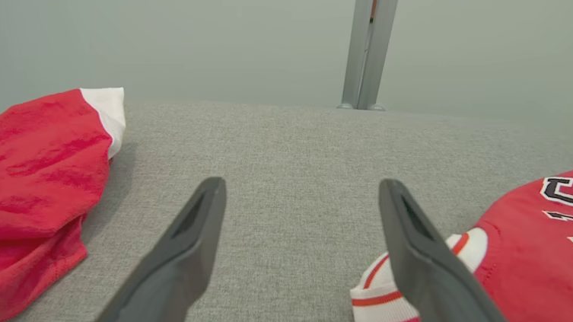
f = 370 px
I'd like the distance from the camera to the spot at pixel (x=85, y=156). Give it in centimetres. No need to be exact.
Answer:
approx. 24 centimetres
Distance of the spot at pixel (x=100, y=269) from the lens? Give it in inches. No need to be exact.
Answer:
approx. 9 inches
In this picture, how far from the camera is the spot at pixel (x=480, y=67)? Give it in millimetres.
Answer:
approx. 730 millimetres
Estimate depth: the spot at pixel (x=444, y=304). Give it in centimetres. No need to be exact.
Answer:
approx. 7 centimetres
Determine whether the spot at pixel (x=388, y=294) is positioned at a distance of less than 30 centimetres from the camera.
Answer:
yes
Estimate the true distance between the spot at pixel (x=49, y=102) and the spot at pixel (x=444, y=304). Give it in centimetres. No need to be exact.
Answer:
approx. 31 centimetres
